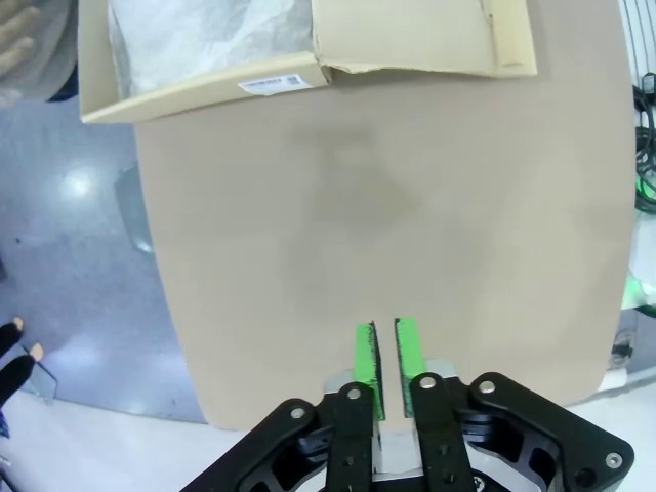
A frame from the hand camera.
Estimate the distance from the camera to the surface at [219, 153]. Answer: 379 millimetres
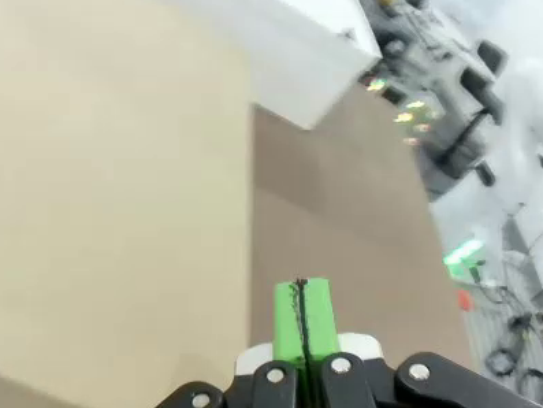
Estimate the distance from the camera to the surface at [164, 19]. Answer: 366 millimetres
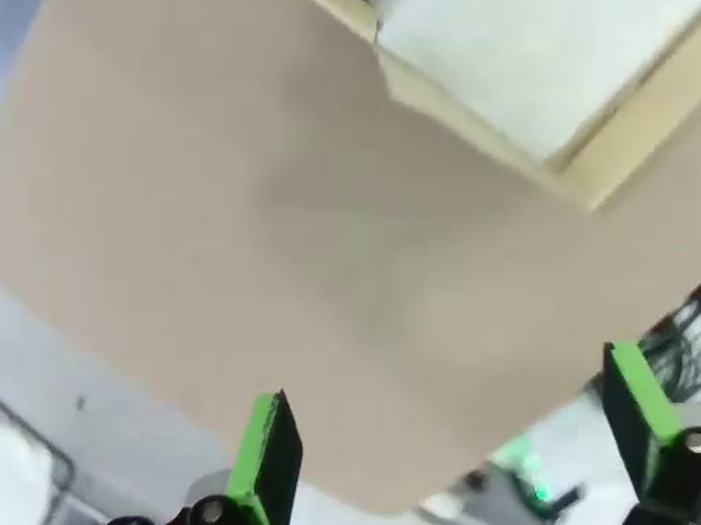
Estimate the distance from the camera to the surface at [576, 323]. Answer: 491 millimetres
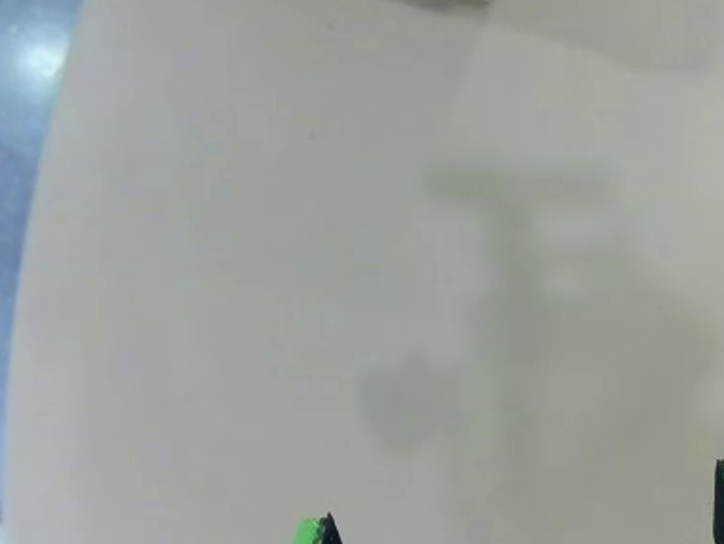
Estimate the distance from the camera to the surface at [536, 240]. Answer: 313 millimetres
